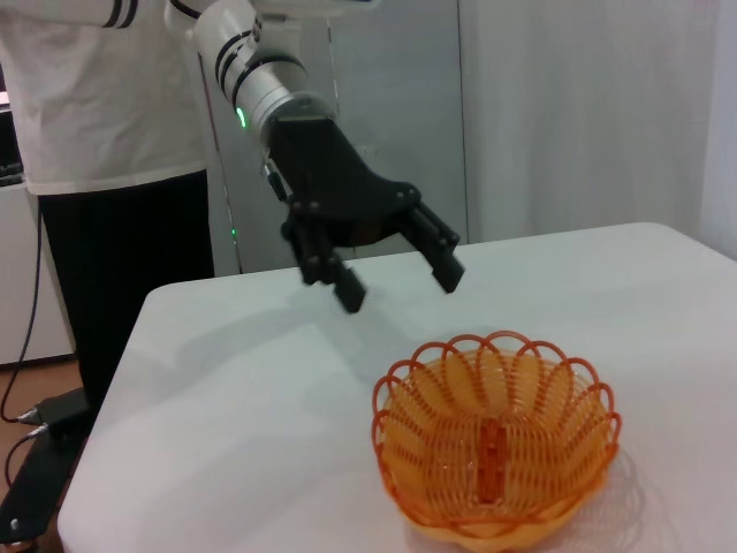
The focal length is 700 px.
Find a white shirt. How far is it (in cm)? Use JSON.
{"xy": [104, 115], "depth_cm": 102.4}
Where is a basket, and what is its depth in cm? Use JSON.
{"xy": [495, 444], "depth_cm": 43.4}
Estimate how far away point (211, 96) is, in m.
1.761
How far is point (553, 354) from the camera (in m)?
0.570
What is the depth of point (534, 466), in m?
0.413
